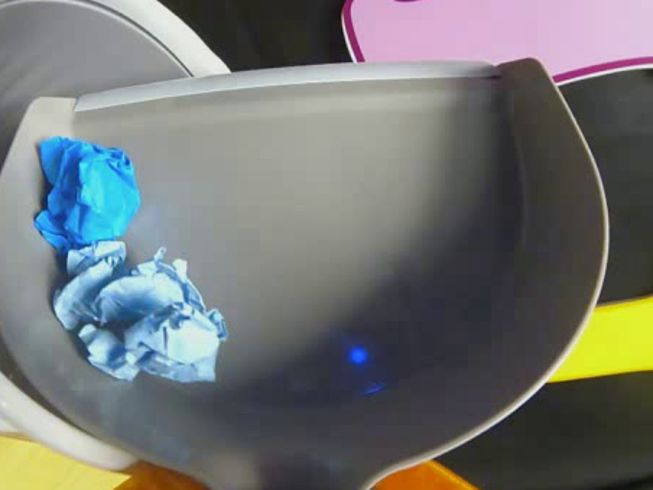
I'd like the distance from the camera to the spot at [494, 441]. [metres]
0.502 m
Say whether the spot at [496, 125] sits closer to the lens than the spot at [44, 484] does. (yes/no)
Yes
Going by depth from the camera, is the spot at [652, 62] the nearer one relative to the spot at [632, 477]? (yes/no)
Yes
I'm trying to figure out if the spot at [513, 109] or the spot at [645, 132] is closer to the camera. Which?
The spot at [513, 109]
